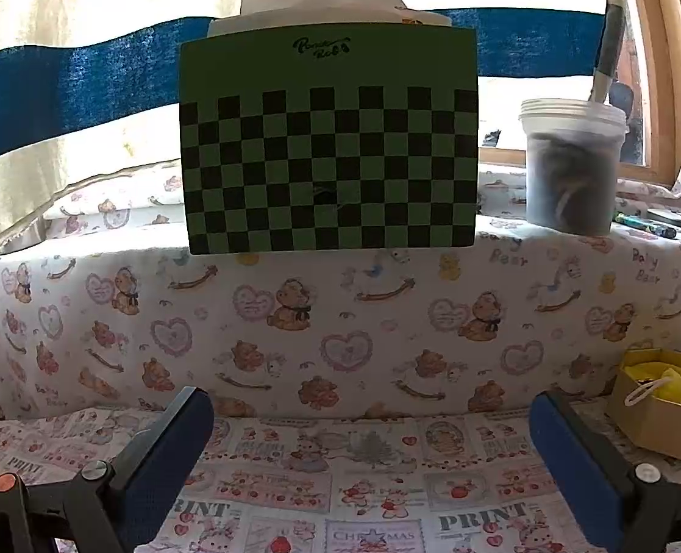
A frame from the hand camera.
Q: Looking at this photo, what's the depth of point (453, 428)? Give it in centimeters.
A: 25.4 cm
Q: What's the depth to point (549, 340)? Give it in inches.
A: 9.8 in
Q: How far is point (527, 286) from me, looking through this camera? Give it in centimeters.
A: 23.8 cm
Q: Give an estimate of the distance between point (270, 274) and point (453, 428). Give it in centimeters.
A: 17.4 cm
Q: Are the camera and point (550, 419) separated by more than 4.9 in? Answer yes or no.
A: No
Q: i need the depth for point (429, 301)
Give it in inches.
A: 9.6 in
